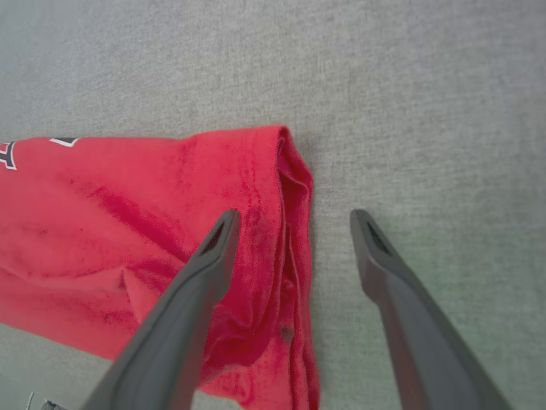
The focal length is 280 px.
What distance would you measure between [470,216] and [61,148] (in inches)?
9.39

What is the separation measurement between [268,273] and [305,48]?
0.340 ft

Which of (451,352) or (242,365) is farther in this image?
(242,365)

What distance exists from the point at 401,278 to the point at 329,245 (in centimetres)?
4.4

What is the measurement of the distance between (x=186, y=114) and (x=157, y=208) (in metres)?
0.054

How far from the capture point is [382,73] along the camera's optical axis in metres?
0.111

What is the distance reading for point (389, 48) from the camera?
0.111 meters

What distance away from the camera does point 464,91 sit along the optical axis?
0.098 m

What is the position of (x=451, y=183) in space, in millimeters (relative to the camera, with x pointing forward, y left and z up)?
(98, -66, 8)

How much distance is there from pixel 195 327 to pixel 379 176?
0.276 feet

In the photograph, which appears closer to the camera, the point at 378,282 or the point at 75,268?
the point at 378,282

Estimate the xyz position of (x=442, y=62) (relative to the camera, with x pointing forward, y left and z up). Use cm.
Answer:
(10.2, -6.6, 5.6)

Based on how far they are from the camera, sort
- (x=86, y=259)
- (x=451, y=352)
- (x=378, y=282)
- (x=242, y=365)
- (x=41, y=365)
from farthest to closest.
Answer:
(x=41, y=365)
(x=86, y=259)
(x=242, y=365)
(x=378, y=282)
(x=451, y=352)

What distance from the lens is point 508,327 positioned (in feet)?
0.289

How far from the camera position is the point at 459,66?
99mm

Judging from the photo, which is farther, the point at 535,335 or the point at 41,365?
the point at 41,365

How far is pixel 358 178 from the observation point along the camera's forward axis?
4.41 inches

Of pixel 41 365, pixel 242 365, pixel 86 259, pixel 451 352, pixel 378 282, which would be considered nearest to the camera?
pixel 451 352

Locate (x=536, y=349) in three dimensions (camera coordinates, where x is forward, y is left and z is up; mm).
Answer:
(84, -88, -49)

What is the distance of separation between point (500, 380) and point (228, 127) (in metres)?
0.152

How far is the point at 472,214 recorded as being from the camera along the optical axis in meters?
0.094

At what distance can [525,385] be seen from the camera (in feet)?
0.279

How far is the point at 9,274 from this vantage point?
21.6 cm
